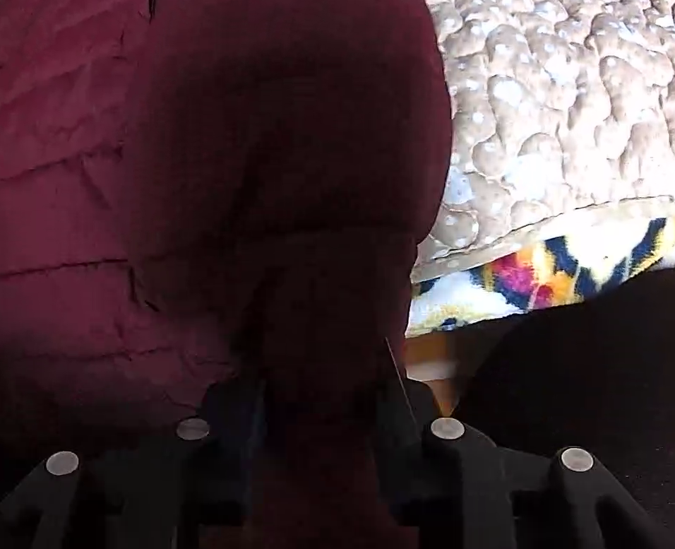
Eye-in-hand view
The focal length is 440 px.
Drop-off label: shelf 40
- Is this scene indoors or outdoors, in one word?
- Indoors
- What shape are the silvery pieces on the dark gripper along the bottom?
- They are round, like small discs.
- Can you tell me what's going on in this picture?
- A dark gripper is close to some dark red padded fabric, with a pale quilted cover and a colorful patterned cloth off to the right.
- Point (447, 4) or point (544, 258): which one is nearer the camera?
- Point (544, 258)
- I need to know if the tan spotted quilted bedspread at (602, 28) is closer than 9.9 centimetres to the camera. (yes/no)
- No
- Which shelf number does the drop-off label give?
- The label gives shelf 40.
